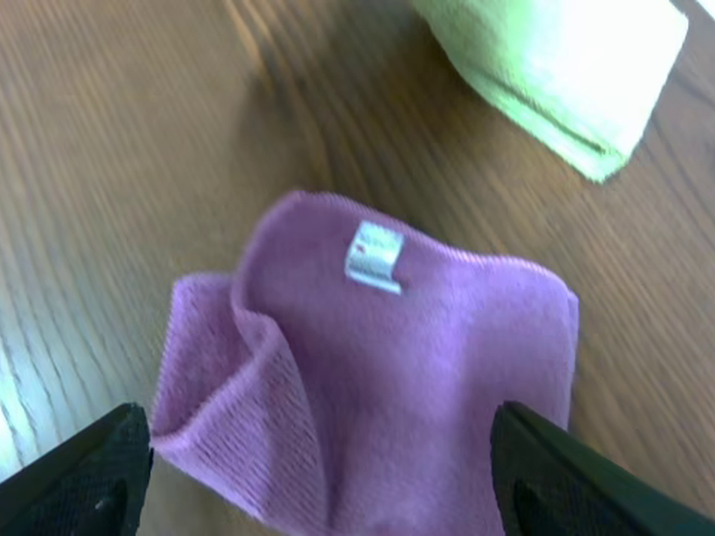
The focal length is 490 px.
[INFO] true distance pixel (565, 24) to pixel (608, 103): 2 in
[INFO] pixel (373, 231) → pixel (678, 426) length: 7 in
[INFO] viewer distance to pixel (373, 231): 8 in
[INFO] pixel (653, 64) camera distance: 11 in
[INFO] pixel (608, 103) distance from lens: 11 in
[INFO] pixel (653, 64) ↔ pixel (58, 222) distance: 13 in
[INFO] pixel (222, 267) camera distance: 9 in
